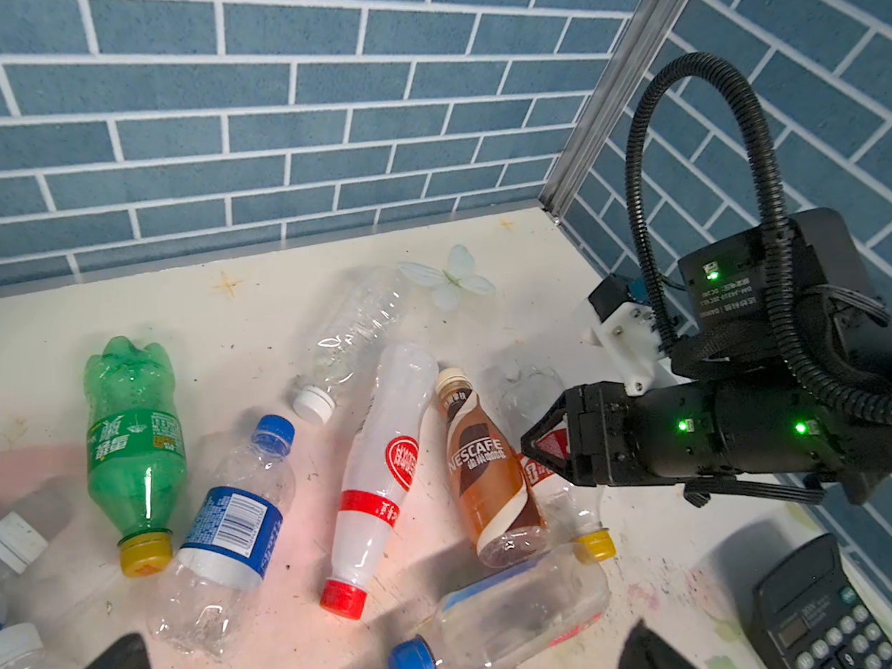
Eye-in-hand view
- Answer right or left: which side of the gripper is the green bottle at (137, 449) on in the image?
= left
- Imagine someone sliding the green bottle at (137, 449) over to the white red-capped bottle at (378, 475). Right or left, in the image?
= right
